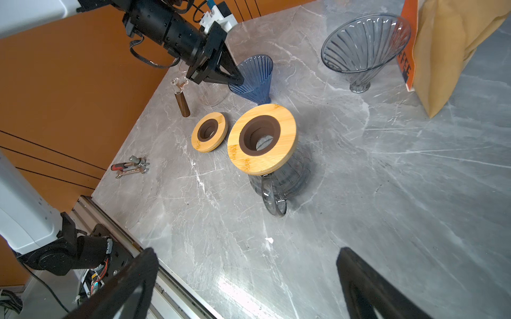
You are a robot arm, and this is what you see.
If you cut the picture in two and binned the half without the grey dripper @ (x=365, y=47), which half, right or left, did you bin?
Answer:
Left
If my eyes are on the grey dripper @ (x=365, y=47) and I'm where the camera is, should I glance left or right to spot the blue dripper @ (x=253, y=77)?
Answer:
Left
